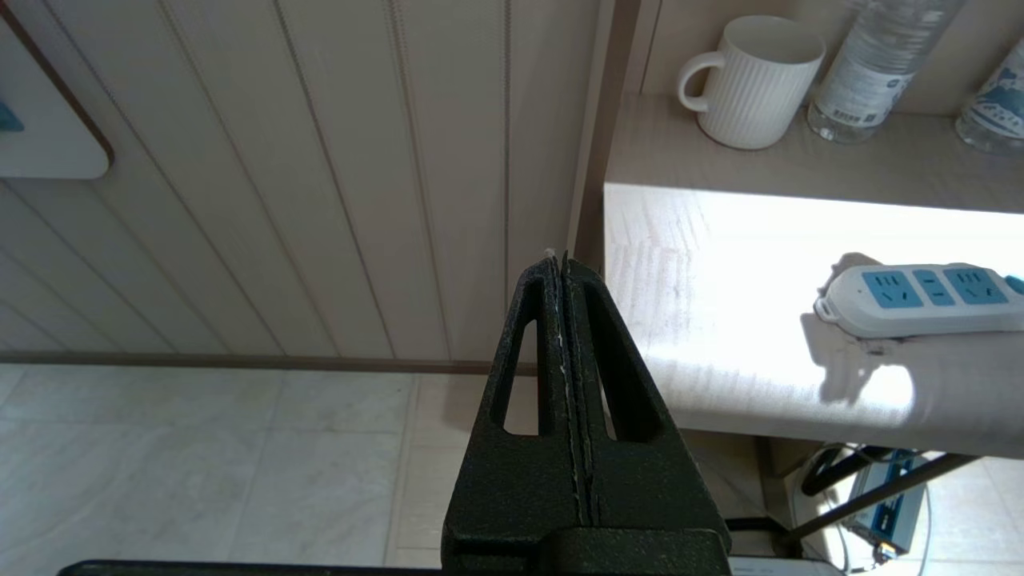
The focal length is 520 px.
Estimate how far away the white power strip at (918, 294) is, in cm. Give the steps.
True span ≈ 5.4 cm
Opposite edges: (918, 264), (919, 334)
Span in pixels = √((919 − 918)² + (334 − 264)²) = 70 px
Depth = focal length × true span ÷ span in pixels = 520 × 5.4 ÷ 70 = 40.1 cm
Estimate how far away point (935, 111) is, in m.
0.56
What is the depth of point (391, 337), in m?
1.03
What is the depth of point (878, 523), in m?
0.98
